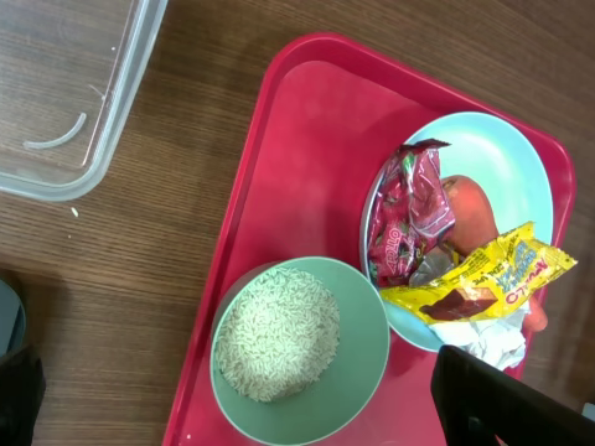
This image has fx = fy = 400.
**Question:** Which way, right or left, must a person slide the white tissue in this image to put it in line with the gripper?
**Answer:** Left.

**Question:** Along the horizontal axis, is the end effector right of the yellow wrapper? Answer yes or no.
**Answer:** No.

